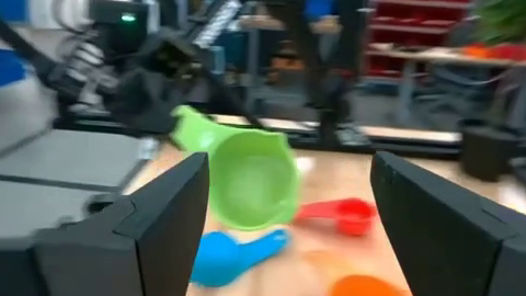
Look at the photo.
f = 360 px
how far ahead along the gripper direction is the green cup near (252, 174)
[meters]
0.160 m
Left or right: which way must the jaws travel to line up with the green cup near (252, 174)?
left
